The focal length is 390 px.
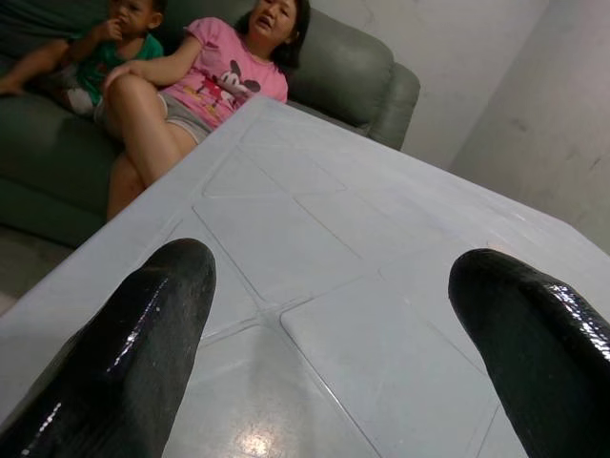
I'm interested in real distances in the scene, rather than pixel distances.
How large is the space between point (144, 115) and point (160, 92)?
0.234 meters

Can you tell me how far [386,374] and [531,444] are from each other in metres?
0.133

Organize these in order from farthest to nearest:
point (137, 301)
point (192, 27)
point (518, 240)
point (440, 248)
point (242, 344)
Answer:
point (192, 27) → point (518, 240) → point (440, 248) → point (242, 344) → point (137, 301)

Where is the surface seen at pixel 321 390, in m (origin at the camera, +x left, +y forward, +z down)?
(-0.006, 0.176, 0.073)

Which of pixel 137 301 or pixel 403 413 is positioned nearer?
pixel 137 301

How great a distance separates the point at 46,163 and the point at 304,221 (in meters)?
0.879

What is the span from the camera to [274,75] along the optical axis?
1.287 meters

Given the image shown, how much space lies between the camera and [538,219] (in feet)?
2.451

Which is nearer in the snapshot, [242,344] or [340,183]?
[242,344]

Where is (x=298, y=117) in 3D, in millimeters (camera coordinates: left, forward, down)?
(18, 716, -207)

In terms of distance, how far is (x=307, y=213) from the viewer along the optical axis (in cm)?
34.3

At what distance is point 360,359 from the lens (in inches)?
8.04

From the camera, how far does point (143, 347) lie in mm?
61

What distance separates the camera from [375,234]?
366 mm

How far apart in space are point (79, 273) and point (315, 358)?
117mm

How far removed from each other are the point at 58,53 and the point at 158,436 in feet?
4.062

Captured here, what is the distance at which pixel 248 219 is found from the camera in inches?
11.35

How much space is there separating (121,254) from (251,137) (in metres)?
0.307

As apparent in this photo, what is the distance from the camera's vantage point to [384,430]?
171 mm

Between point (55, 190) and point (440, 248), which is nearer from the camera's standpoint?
point (440, 248)

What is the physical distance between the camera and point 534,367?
71 millimetres

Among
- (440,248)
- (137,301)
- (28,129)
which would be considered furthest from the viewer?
(28,129)

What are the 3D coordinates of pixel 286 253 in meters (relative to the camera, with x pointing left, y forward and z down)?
(0.015, 0.269, 0.017)
